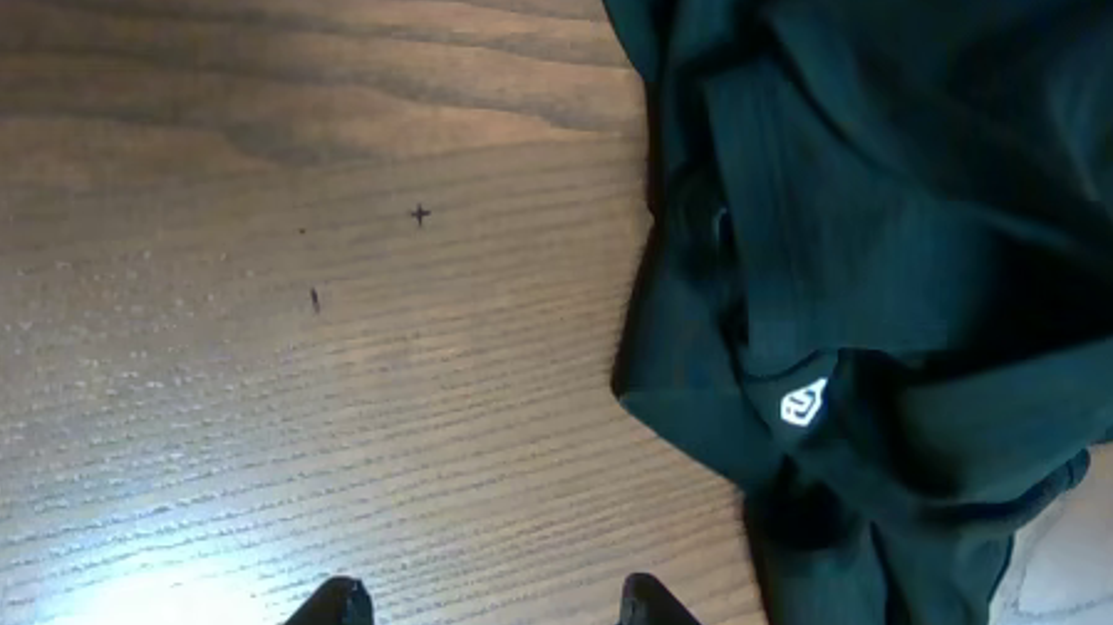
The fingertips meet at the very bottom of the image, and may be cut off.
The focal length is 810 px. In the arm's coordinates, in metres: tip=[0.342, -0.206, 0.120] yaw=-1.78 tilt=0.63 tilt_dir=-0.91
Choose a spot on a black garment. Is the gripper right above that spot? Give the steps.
Black garment: at (943, 189)
Spot straight below the gripper: (267, 461)
Gap right in the picture ≈ 0.169 m
Gap up in the picture ≈ 0.075 m
Picture right, in the arm's axes = (cos(yaw), sin(yaw)) = (cos(-1.78), sin(-1.78)) = (-0.208, -0.978)
Picture up, in the arm's axes = (-sin(yaw), cos(yaw)) = (0.978, -0.208)
Move = gap right × picture right + gap up × picture up = 0.169 × (-0.208, -0.978) + 0.075 × (0.978, -0.208) = (0.038, -0.181) m
New position = tip + move = (0.342, -0.206) + (0.038, -0.181) = (0.380, -0.387) m
Length of the move = √(0.038² + (-0.181)²) = 0.185 m
Lined up (within 0.02 m)? 0.185 ≥ 0.02, so no
